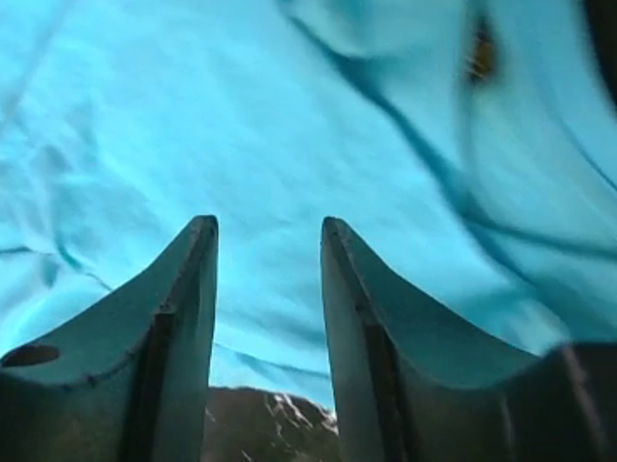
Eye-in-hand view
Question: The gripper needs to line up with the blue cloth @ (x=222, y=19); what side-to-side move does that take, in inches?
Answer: 0.5 inches to the left

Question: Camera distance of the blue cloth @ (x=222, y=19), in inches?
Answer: 7.5 inches

